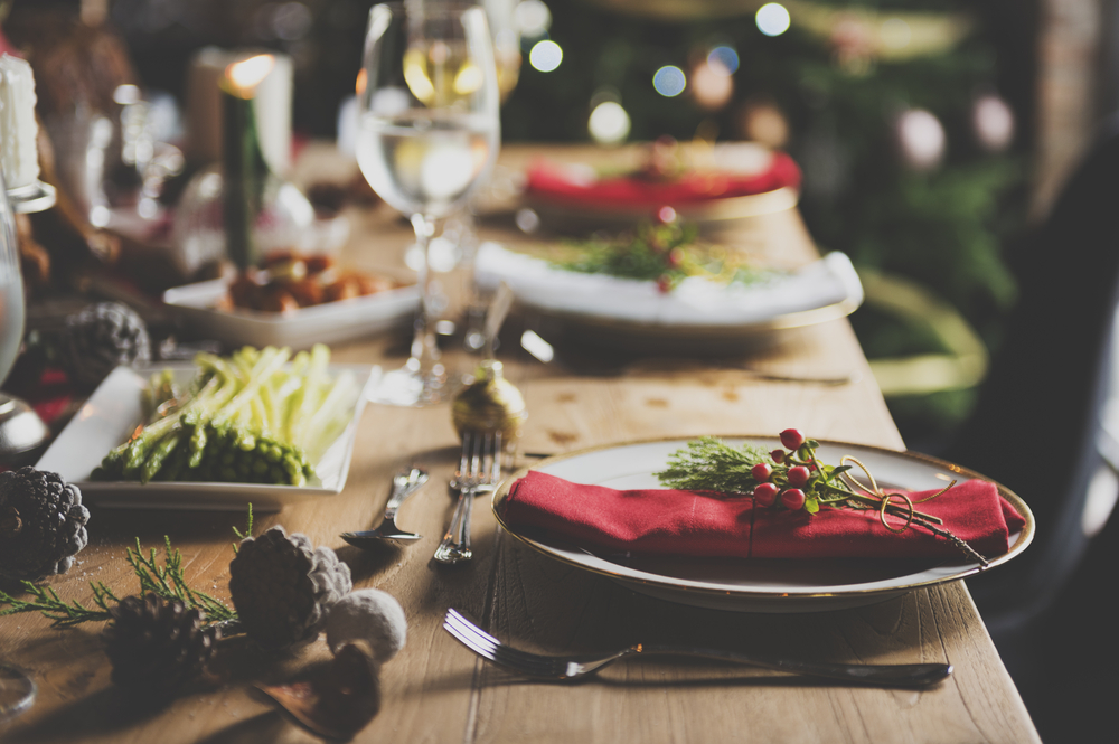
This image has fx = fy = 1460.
### Along the optical axis, what's the offset from the red cloth napkin at (753, 525) to the green candle at (242, 156) in millimeters? Number only.
491

### Next: depth of the surface at (648, 251) minus depth of the green cedar sprig at (818, 488). [millimeters] Number only.
506

### How far would I have to move to get from the green cedar sprig at (818, 488) to the red cloth napkin at (753, 525) in a straight line in millimeters? Number only.
48

### whats closer to the camera the surface at (699, 206) or the silver fork at (595, 662)
silver fork at (595, 662)

### Work out how far the white dinner plate at (762, 575) is from the camera's viewpoint. [millimeters] Number only.
700

### What's the z-distance of the surface at (18, 487) from the camera in millimeters? Number only.
712

### Depth to the surface at (337, 333), please. [millimeters] Number only.
1113

